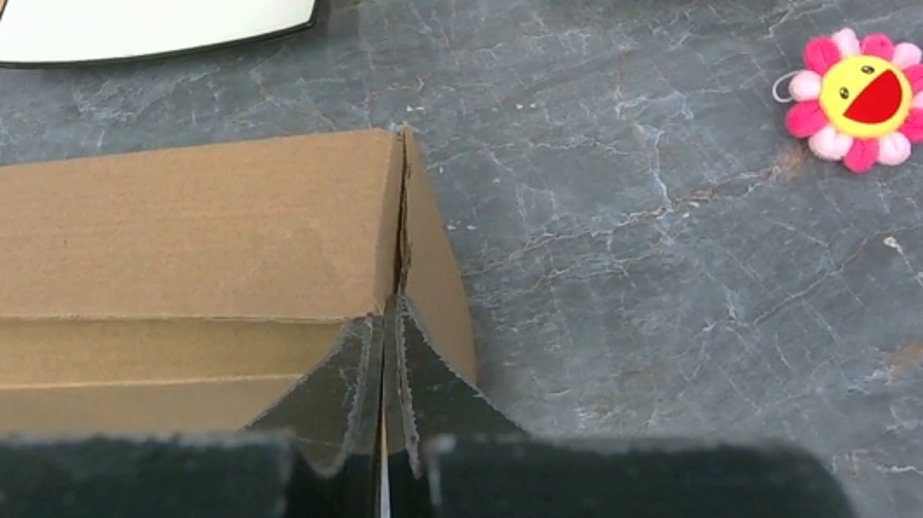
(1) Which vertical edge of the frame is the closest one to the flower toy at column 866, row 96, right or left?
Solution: right
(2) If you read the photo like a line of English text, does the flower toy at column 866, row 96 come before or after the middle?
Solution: after
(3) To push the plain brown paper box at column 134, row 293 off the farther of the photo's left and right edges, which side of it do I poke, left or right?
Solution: left
